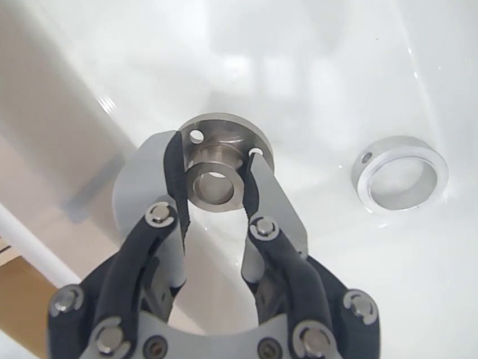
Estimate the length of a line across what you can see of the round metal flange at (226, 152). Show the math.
Physical size ≈ 4.8 cm
Edges: (222, 113), (234, 208)
Apparent size = √((234 - 222)² + (208 - 113)²) = 96 px
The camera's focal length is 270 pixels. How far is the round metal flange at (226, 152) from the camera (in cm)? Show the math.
Distance from the camera = focal length · physical size / apparent size = 270 · 4.8 / 96 = 13.5 cm
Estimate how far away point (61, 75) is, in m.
0.171
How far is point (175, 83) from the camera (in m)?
0.169
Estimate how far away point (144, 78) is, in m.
0.171
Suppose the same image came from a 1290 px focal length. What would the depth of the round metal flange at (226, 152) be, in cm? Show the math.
Distance from the camera = focal length · physical size / apparent size = 1290 · 4.8 / 96 = 64.5 cm
